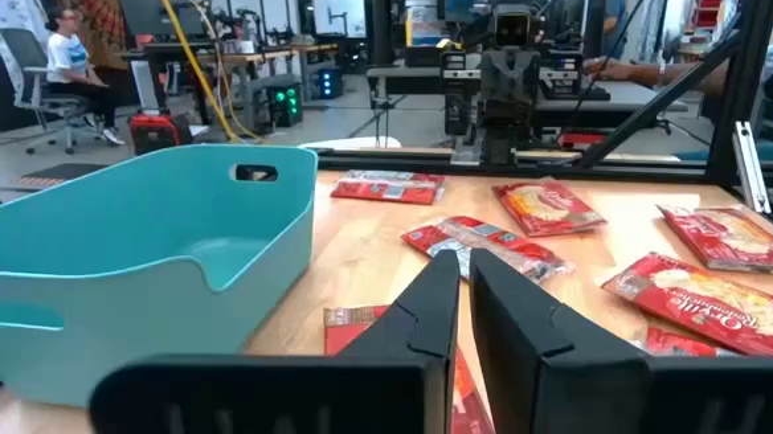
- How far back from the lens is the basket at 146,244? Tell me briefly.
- I'd estimate 0.441m.
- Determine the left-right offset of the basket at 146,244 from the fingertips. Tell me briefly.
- Looks like 0.302m left.
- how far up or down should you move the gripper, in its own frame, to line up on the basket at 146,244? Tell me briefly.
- The gripper should go 0.137m down.
